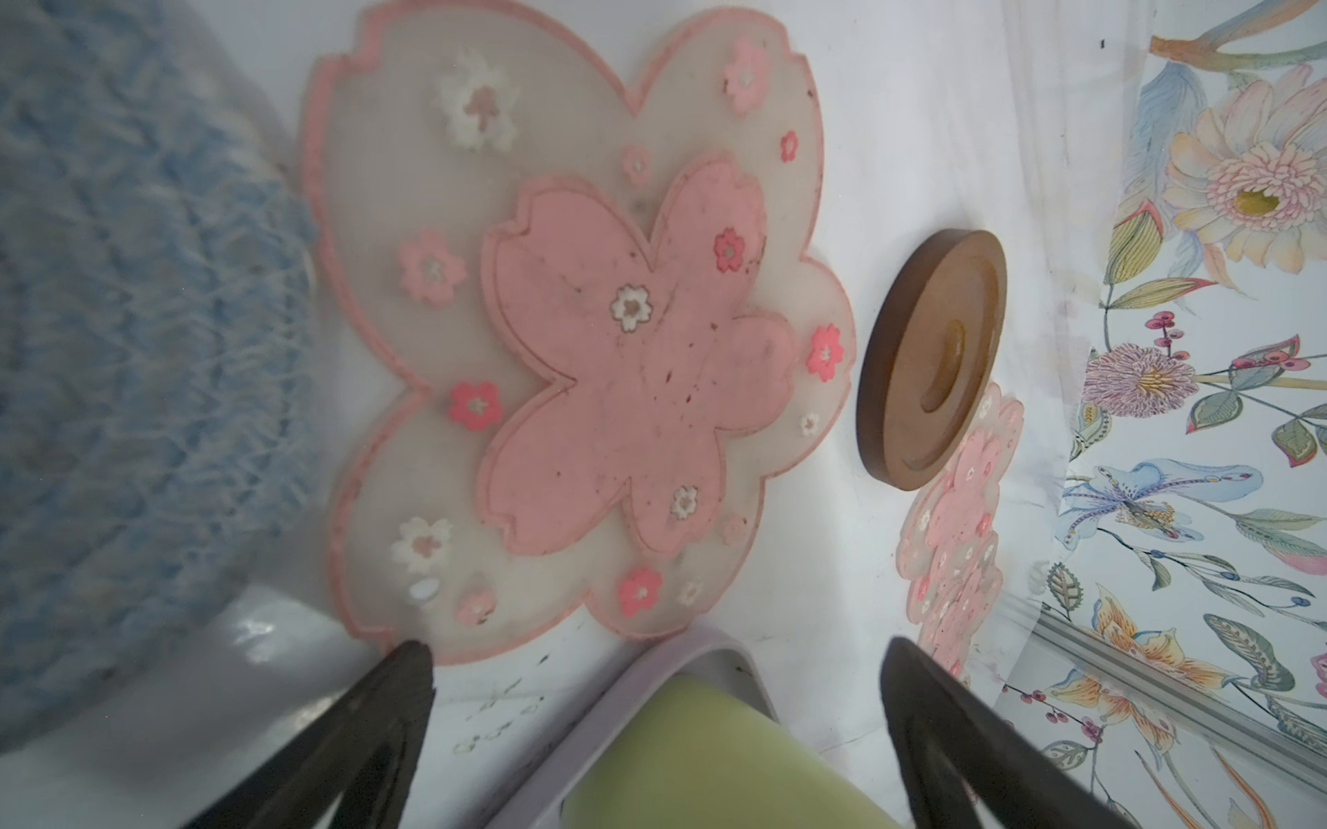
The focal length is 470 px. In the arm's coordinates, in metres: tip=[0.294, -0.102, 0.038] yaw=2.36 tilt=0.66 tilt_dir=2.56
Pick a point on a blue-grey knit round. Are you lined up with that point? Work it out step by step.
Blue-grey knit round: at (130, 358)
Going straight down, the gripper lands at: (573, 581)
Offset right in the picture ≈ -0.061 m
Offset up in the picture ≈ 0.065 m
Picture right, in the arm's axes = (cos(yaw), sin(yaw)) = (cos(2.36), sin(2.36)) = (-0.710, 0.704)
Picture up, in the arm's axes = (-sin(yaw), cos(yaw)) = (-0.704, -0.710)
Move = offset right × picture right + offset up × picture up = -0.061 × (-0.710, 0.704) + 0.065 × (-0.704, -0.710) = (-0.002, -0.089) m
Goal = tip + move = (0.294, -0.102) + (-0.002, -0.089) = (0.292, -0.191) m
Distance to move = √((-0.002)² + (-0.089)²) = 0.089 m
Lined up (within 0.02 m)? 0.089 ≥ 0.02, so no
